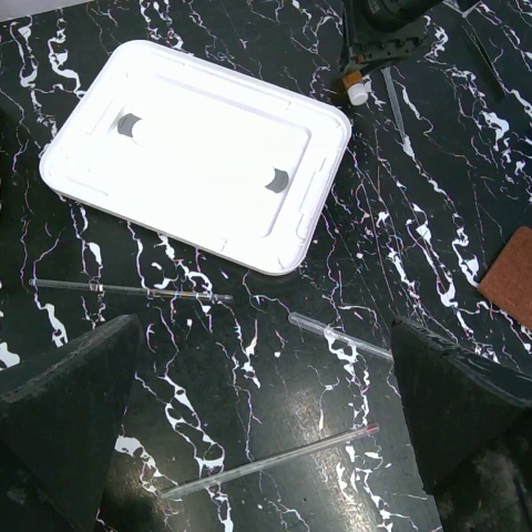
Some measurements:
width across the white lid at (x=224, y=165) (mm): 292
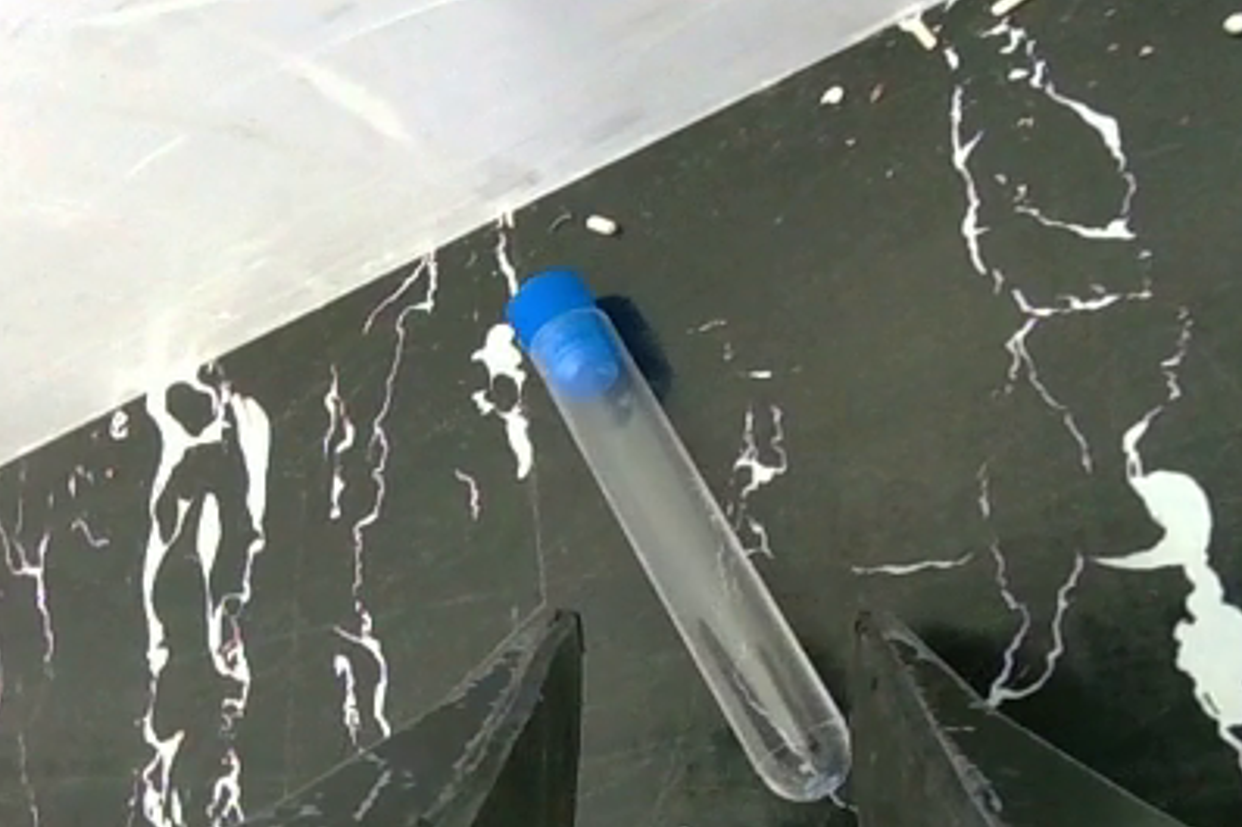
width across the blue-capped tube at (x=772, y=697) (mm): 13
